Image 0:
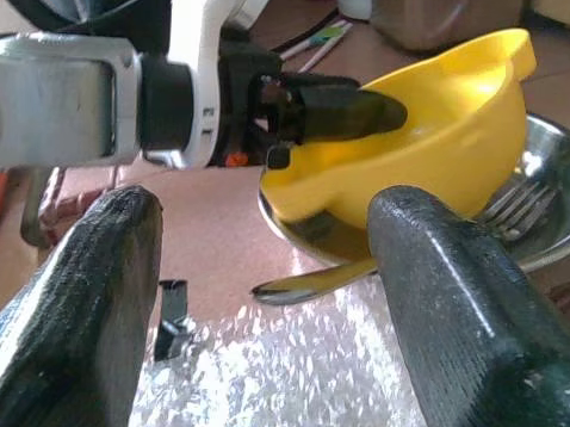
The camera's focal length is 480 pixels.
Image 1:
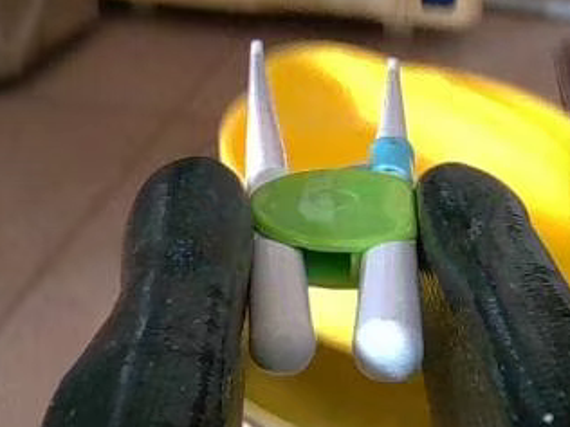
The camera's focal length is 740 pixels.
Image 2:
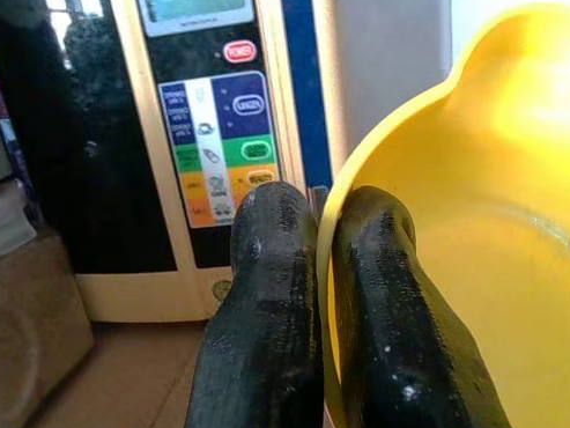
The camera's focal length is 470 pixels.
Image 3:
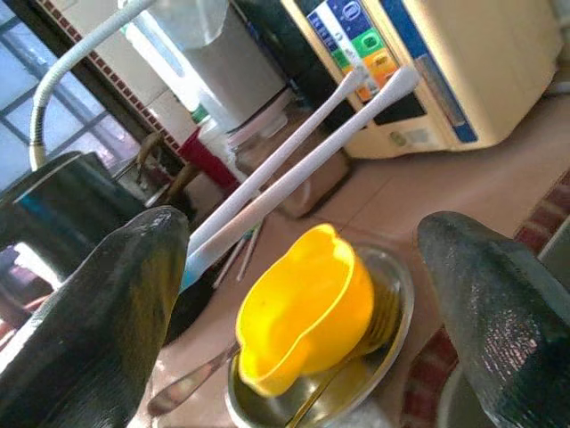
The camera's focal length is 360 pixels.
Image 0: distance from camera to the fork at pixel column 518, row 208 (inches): 10
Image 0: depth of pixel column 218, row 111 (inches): 8
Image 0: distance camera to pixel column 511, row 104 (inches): 9
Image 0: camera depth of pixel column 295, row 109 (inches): 9
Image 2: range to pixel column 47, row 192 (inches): 13
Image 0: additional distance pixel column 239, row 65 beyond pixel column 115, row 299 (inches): 6
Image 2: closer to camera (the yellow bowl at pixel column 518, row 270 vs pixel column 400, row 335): pixel column 400, row 335
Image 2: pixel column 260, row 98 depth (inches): 11
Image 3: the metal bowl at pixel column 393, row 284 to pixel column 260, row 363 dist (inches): 5
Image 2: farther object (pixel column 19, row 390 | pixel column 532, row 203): pixel column 19, row 390
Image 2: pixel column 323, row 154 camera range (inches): 12
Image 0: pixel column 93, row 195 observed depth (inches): 14
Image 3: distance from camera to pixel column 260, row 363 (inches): 10
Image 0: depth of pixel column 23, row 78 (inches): 7
